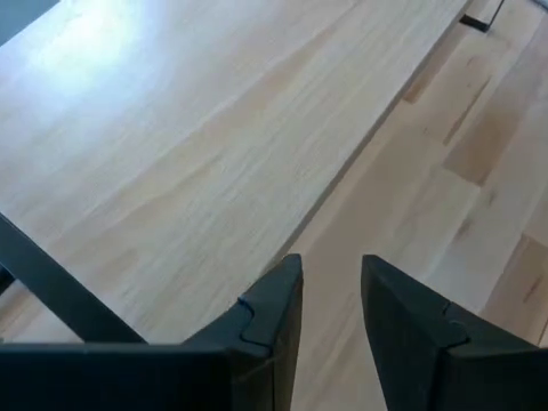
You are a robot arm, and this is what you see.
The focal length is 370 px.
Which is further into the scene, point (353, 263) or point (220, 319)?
point (353, 263)

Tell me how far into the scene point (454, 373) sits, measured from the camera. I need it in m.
0.053

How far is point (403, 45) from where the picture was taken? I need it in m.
0.190

